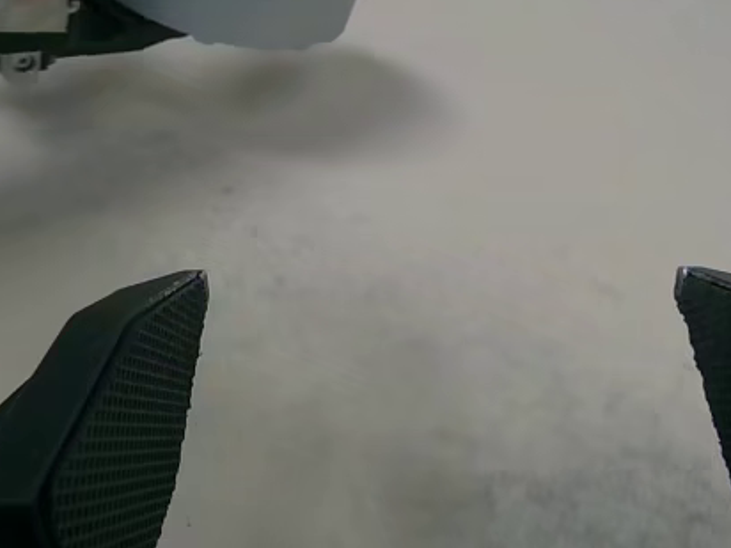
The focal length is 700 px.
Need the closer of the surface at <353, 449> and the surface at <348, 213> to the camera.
The surface at <353, 449> sits closer.
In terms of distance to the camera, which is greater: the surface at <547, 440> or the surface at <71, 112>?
The surface at <71, 112> is the farther one.
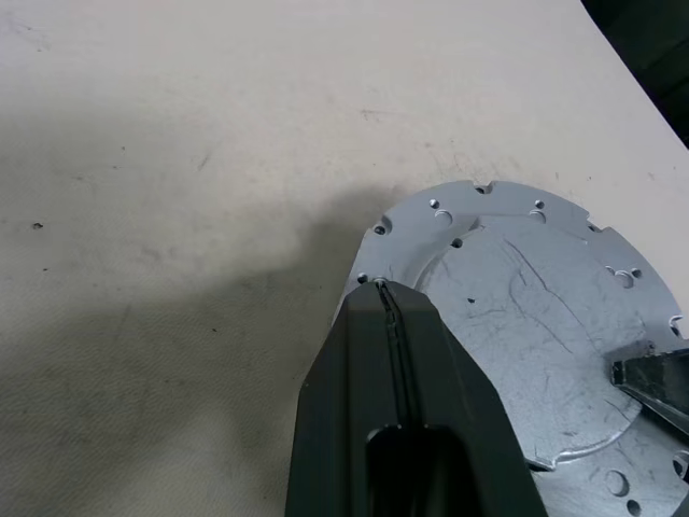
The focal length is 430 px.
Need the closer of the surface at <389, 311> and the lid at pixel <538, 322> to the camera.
The surface at <389, 311> sits closer.
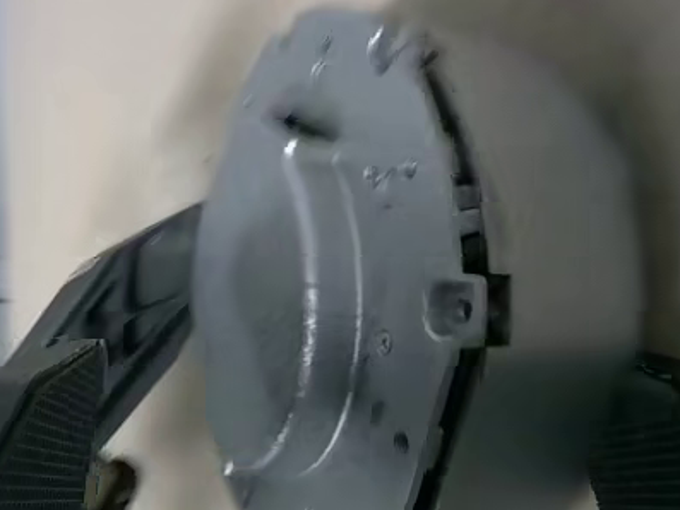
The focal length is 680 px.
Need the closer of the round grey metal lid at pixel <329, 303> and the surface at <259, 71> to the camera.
The round grey metal lid at pixel <329, 303> sits closer.
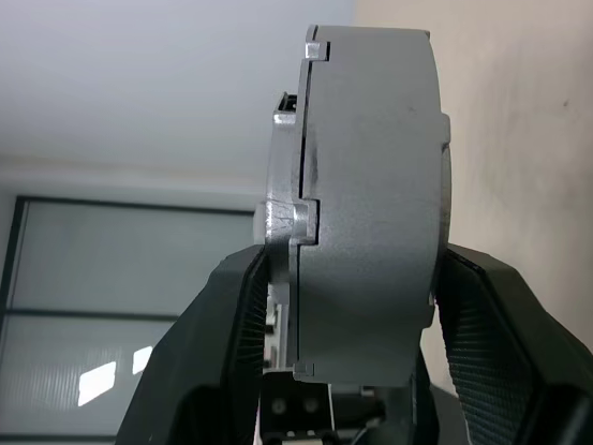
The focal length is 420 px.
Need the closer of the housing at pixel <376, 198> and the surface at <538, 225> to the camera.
The housing at pixel <376, 198> sits closer.
